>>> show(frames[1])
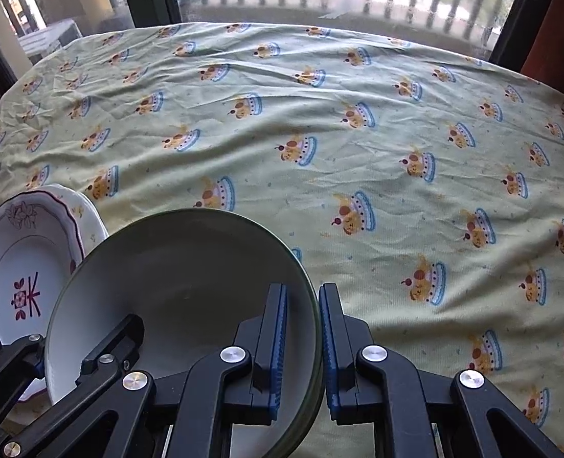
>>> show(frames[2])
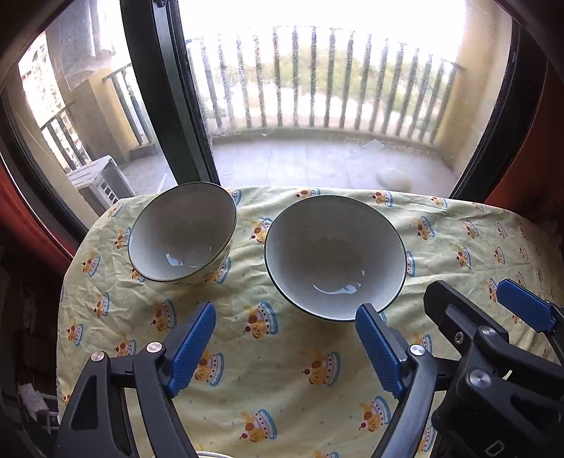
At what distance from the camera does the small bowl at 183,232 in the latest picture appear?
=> Approximately 9.6in.
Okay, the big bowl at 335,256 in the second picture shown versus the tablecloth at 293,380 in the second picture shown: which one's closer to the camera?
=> The tablecloth is nearer.
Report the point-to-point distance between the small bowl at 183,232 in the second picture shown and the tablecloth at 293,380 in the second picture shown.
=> They're about 8.1in apart.
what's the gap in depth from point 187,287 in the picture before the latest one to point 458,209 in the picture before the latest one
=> 4.0in more distance.
